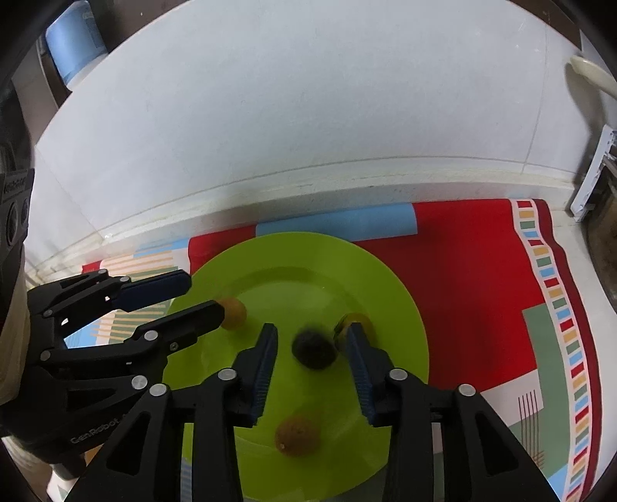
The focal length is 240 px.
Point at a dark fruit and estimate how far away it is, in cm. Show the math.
Location: (313, 349)
Edges: (300, 363), (327, 336)
Size in pixels = √((327 - 300)² + (363 - 336)²) = 38 px
True size ≈ 2.7 cm
Distance = focal length · true size / size in pixels = 240 · 2.7 / 38 = 17.1 cm
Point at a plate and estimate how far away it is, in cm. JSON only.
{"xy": [294, 281], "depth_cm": 20.0}
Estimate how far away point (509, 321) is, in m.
0.146
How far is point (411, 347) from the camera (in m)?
0.141
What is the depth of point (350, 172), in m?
0.204
